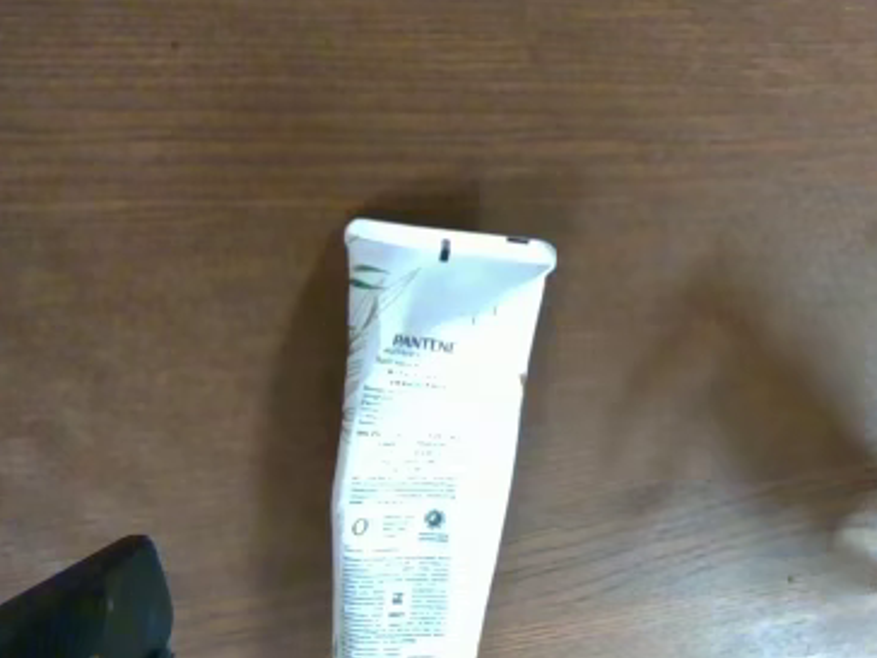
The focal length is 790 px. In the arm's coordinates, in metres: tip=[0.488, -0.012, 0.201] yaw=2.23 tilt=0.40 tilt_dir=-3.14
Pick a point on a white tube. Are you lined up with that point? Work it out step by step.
White tube: pixel (446, 285)
Where the gripper would land: (423, 326)
Error right in the image ≈ 0.008 m
Error up in the image ≈ 0.014 m
Image right, in the arm's axes = (cos(yaw), sin(yaw)) = (cos(2.23), sin(2.23)) = (-0.612, 0.790)
Image up, in the arm's axes = (-sin(yaw), cos(yaw)) = (-0.790, -0.612)
Move = error right * image right + error up * image up = 0.008 * (-0.612, 0.790) + 0.014 * (-0.790, -0.612) = (-0.016, -0.002) m
Goal = tip + move = (0.488, -0.012) + (-0.016, -0.002) = (0.472, -0.014) m
Length of the move = sqrt((-0.016)^2 + (-0.002)^2) = 0.016 m
Lined up (within 0.02 m)? 0.016 < 0.02, so yes
